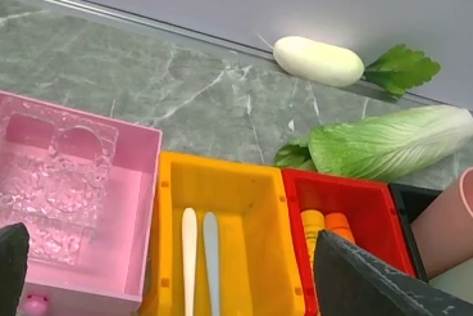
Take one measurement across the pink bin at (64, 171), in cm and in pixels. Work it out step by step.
Actual span: about 18.2 cm
Edge pixels: (28, 315), (79, 111)
Apparent span = sqrt((79 - 28)^2 + (315 - 111)^2) = 210 px
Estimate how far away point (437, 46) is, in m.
0.684
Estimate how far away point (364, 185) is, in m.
0.501
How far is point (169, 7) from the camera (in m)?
0.660
